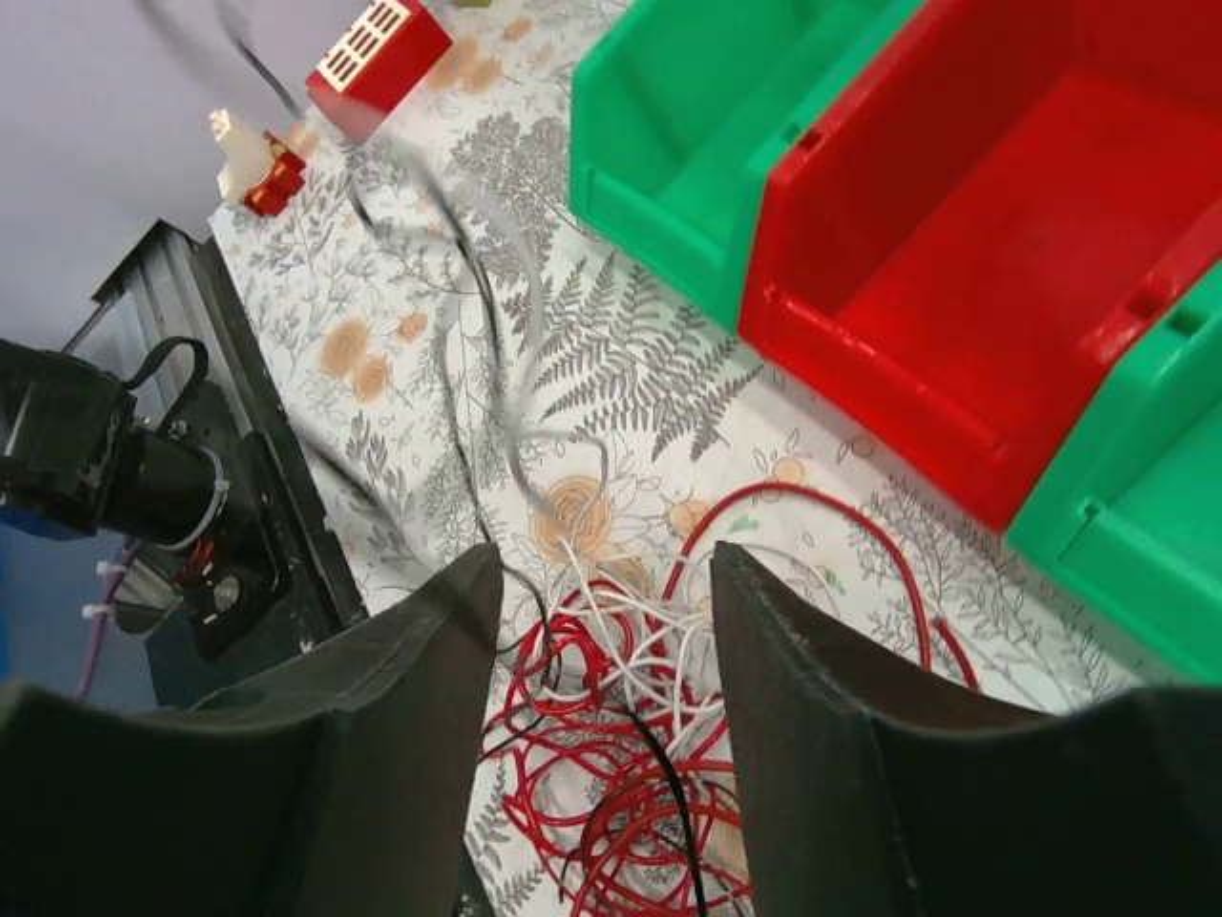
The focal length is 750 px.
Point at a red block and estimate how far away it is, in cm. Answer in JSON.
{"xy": [392, 46], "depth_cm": 50.4}
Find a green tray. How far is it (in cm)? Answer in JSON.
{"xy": [697, 94], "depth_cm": 34.7}
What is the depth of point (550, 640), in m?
0.32
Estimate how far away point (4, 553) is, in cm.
57.6
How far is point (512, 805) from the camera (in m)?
0.30
